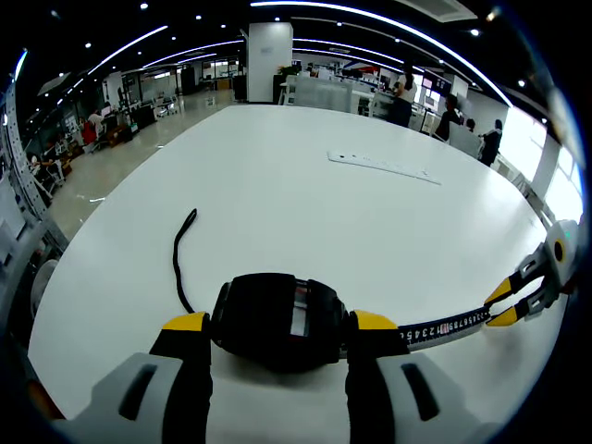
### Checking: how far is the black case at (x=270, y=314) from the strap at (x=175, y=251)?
16.3 centimetres

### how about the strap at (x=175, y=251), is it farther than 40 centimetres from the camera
Nope

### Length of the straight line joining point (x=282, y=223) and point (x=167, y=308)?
16.5 centimetres

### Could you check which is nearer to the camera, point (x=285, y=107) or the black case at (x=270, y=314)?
The black case at (x=270, y=314)

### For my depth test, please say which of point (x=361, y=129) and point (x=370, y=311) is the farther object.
Point (x=361, y=129)

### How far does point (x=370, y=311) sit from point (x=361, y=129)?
64.2 centimetres

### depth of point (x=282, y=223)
24.1 centimetres

